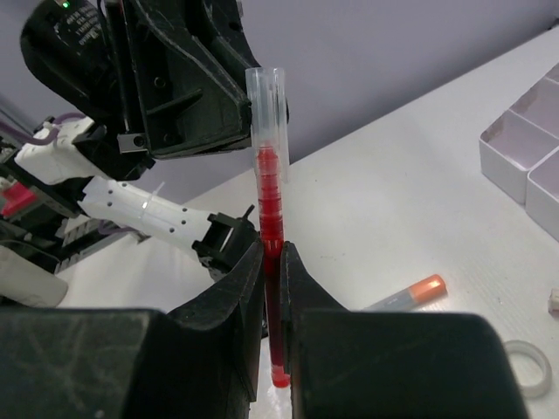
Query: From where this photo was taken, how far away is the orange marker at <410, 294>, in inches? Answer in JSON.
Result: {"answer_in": 17.8}
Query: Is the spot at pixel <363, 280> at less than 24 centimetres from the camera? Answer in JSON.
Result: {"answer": false}
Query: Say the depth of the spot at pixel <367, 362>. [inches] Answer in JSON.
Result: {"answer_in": 1.2}
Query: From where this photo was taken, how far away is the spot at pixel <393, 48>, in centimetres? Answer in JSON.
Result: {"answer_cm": 67.9}
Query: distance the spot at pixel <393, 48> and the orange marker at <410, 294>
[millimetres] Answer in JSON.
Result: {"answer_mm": 491}
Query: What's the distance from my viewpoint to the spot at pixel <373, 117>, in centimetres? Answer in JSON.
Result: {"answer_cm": 77.2}
